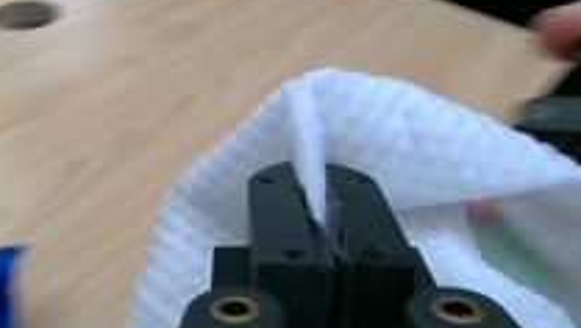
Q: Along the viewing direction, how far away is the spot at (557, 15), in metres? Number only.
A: 0.155
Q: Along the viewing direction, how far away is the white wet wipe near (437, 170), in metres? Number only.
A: 0.106
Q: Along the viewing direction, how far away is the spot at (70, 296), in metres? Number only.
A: 0.246
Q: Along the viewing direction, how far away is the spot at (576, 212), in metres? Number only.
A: 0.108
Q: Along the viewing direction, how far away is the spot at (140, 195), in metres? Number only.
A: 0.298
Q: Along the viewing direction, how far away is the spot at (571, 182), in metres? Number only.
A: 0.105
